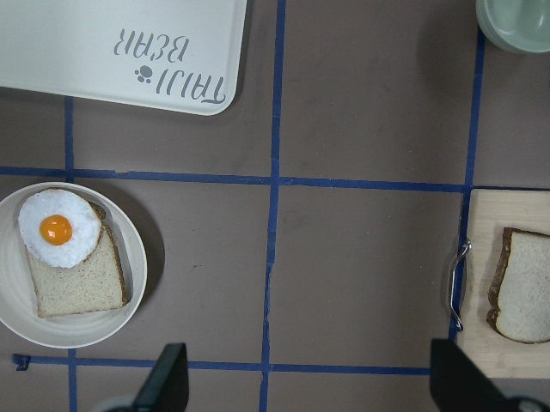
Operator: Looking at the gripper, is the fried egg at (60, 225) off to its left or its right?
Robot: The fried egg at (60, 225) lies to the gripper's left.
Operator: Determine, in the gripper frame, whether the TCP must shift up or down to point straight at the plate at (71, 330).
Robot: For pointing at the plate at (71, 330), the required vertical shift in the gripper's frame is down.
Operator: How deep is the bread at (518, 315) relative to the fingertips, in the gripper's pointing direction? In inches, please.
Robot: Moving straight along its axis, the tool tip reaches the level of the bread at (518, 315) after 12.4in.
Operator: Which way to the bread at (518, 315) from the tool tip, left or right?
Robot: To center on the bread at (518, 315), the arm must translate right.
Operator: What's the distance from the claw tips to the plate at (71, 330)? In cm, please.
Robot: The gap between the jaw tips and the plate at (71, 330) is about 43.2cm.
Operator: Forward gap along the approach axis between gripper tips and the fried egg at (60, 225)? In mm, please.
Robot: For the fingertips to be even with the fried egg at (60, 225), the arm must advance 294mm.
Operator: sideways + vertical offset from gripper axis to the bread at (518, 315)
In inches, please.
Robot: The sideways and vertical offset from the gripper's axis to the bread at (518, 315) is 11.1in right and 4.4in down.
